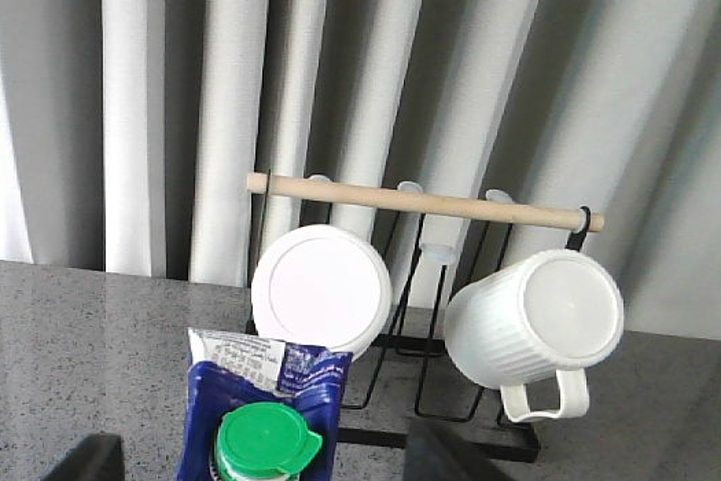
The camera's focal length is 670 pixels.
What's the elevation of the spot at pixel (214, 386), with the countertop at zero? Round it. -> Measured up from the countertop, the spot at pixel (214, 386) is at 20 centimetres.
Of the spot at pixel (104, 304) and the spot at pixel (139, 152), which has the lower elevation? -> Of the spot at pixel (104, 304) and the spot at pixel (139, 152), the spot at pixel (104, 304) is lower.
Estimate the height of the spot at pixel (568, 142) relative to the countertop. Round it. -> Measured up from the countertop, the spot at pixel (568, 142) is at 18 centimetres.
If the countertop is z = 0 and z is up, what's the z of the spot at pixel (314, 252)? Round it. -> Relative to the countertop, the height of the spot at pixel (314, 252) is 16 centimetres.
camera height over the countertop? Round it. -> The camera is 35 centimetres above the countertop.
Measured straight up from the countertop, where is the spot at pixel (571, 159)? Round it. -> The spot at pixel (571, 159) is 17 centimetres above the countertop.
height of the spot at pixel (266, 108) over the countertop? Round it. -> Measured up from the countertop, the spot at pixel (266, 108) is at 18 centimetres.
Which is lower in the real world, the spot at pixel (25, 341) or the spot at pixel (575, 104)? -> Of the spot at pixel (25, 341) and the spot at pixel (575, 104), the spot at pixel (25, 341) is lower.
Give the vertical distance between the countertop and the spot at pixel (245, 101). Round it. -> The spot at pixel (245, 101) is 19 centimetres above the countertop.
